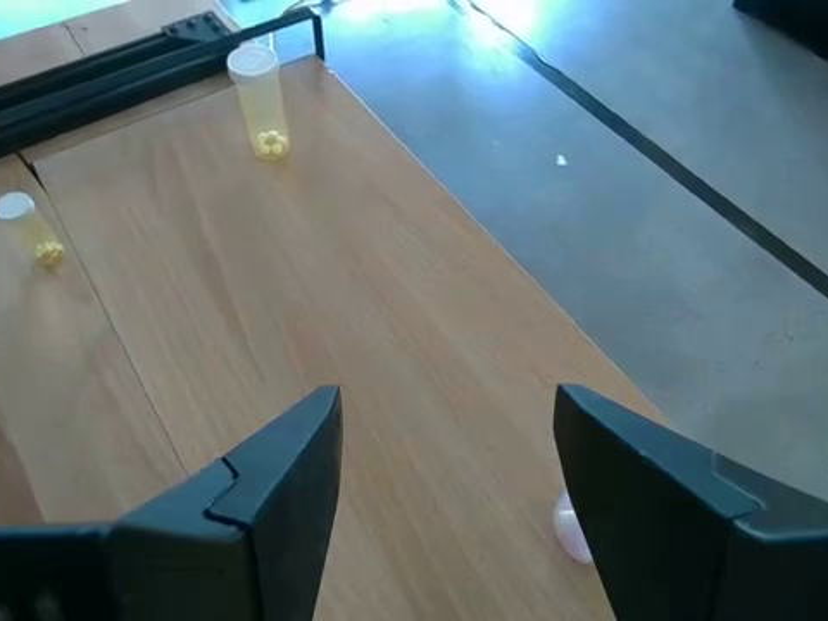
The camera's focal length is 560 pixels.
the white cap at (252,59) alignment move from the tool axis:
left: 9 centimetres / up: 8 centimetres
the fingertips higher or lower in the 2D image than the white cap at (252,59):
lower
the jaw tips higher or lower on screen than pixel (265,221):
lower
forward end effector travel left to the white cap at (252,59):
23 centimetres
